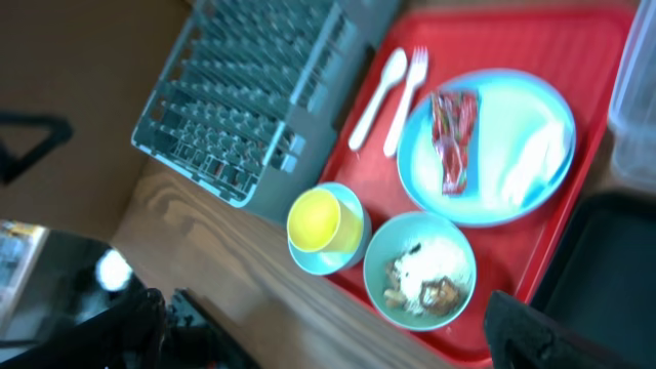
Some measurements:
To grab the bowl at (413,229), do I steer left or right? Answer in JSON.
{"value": "right"}
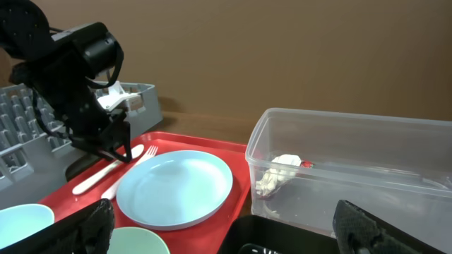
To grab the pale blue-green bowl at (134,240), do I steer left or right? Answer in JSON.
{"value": "left"}
